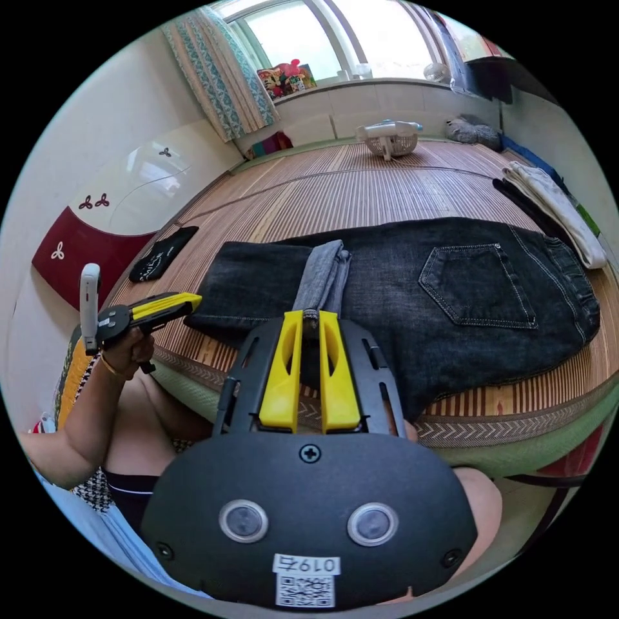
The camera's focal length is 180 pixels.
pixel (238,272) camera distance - 17.6 in
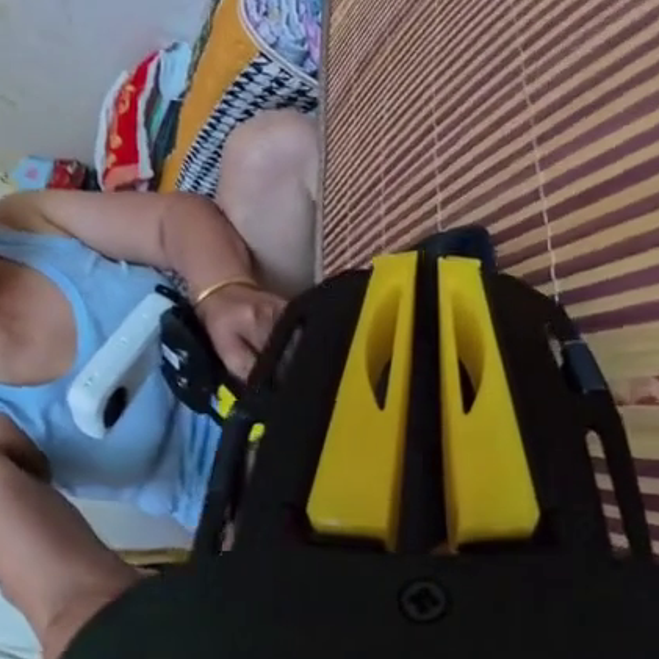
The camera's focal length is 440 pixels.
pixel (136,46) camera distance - 43.0 in
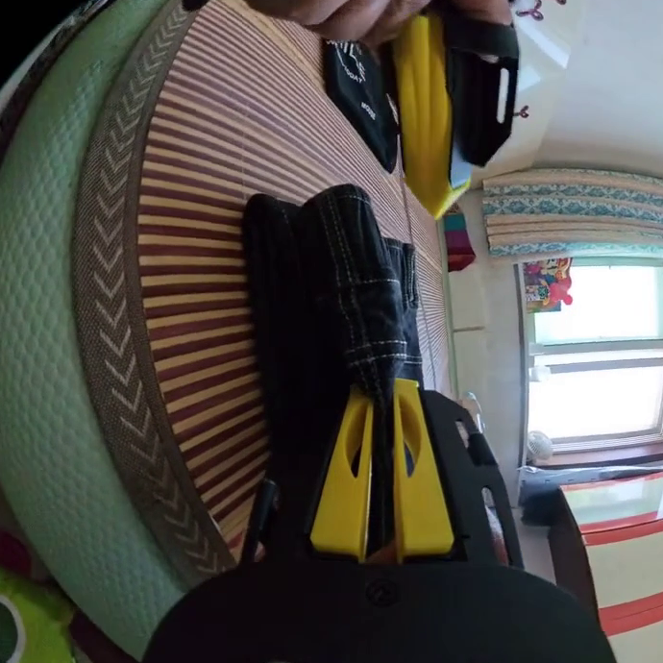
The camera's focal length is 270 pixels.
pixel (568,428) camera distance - 81.6 in
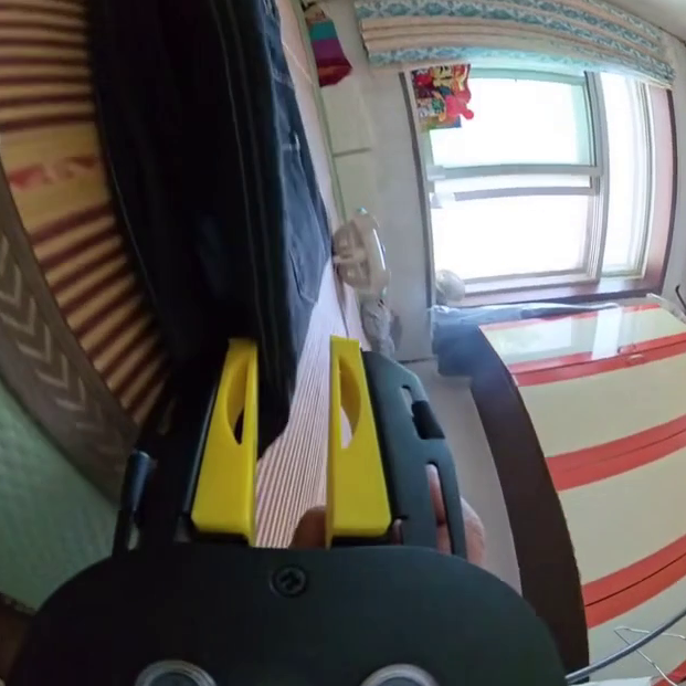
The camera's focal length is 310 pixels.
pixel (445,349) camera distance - 109.9 in
